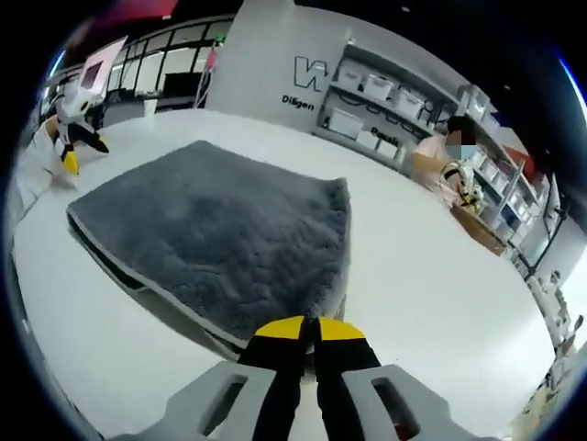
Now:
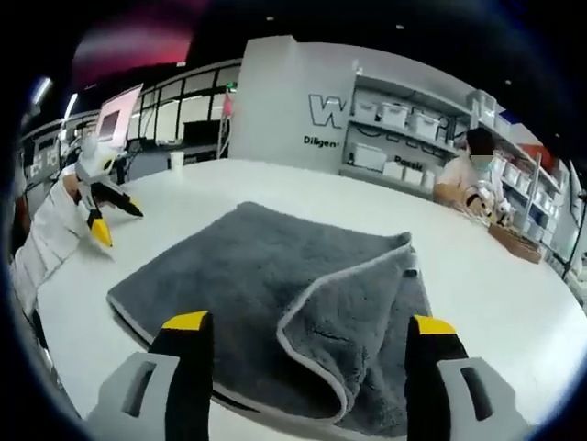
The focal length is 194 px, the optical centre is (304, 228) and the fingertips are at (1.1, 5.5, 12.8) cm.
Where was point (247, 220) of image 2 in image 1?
[194, 154]
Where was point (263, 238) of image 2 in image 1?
[203, 168]
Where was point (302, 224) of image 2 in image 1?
[243, 160]
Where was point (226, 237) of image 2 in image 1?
[172, 165]
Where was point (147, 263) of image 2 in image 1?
[103, 183]
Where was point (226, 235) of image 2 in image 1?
[172, 164]
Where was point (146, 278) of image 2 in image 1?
[100, 195]
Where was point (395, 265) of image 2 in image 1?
[322, 201]
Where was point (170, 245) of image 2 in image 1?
[125, 170]
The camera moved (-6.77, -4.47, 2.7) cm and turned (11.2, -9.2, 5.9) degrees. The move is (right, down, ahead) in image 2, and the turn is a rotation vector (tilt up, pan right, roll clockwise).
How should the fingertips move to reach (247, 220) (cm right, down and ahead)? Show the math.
Same point in image 1: (194, 154)
Lens distortion: too large to triangulate
Depth ≈ 34.9 cm
Right of the camera ≈ -10.6 cm
Down from the camera ≈ -1.4 cm
From the fingertips = (right, down, depth) - fingertips = (-10.6, -1.4, 34.9) - (1.1, 5.5, 12.8) = (-11.7, -6.9, 22.1) cm
Between the fingers? no
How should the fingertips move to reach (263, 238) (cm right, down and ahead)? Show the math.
Same point in image 1: (203, 168)
Lens distortion: too large to triangulate
Depth ≈ 30.6 cm
Right of the camera = (x - centre x) × depth / focal length = (263 - 304) × 30.6 / 194 = -6.5 cm
Down from the camera = (y - centre y) × depth / focal length = (238 - 228) × 30.6 / 194 = 1.6 cm
From the fingertips = (right, down, depth) - fingertips = (-6.5, 1.6, 30.6) - (1.1, 5.5, 12.8) = (-7.6, -3.9, 17.8) cm
Between the fingers? no
